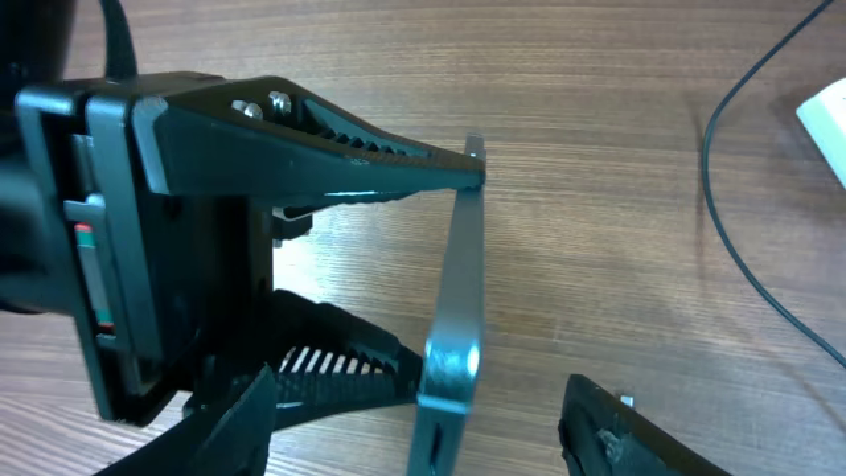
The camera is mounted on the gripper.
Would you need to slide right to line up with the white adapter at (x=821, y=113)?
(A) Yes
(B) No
A
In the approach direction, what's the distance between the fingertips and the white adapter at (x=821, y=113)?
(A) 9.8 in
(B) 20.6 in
A
